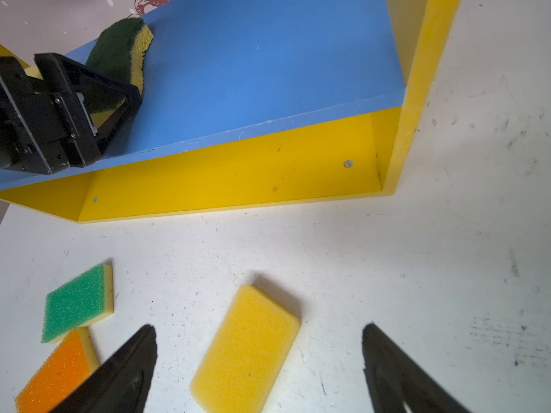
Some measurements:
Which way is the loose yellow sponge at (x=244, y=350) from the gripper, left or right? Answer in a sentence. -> To bring the tool in line with the loose yellow sponge at (x=244, y=350), nudge it left.
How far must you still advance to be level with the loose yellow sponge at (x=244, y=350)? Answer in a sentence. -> Moving straight along its axis, the tool tip reaches the level of the loose yellow sponge at (x=244, y=350) after 3.2 inches.
